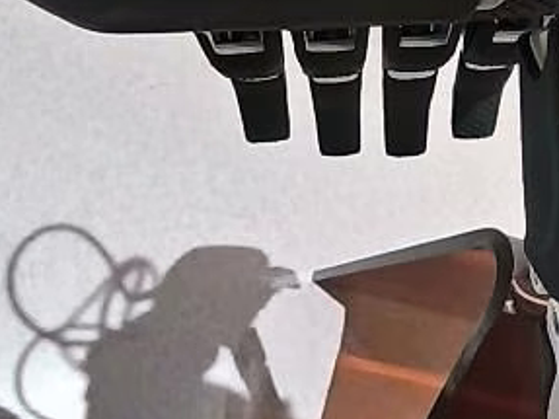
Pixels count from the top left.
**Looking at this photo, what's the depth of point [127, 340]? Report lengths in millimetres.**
575 millimetres.

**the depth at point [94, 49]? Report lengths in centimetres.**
66.1 centimetres.

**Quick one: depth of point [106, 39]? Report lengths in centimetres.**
66.7 centimetres.

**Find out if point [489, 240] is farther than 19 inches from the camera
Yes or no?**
No.

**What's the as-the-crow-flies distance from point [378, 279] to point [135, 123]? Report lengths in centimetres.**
30.6 centimetres.

